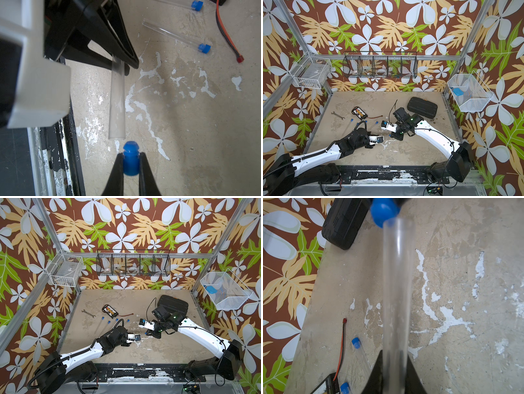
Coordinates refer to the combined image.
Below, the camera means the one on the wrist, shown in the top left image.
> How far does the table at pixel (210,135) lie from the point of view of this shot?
23.9cm
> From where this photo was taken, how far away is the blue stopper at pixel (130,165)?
8.4cm
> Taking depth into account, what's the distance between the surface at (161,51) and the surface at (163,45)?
1.5cm
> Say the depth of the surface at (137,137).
24.8cm
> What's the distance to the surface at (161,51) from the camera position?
25.7cm
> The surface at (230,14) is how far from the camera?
25.2cm
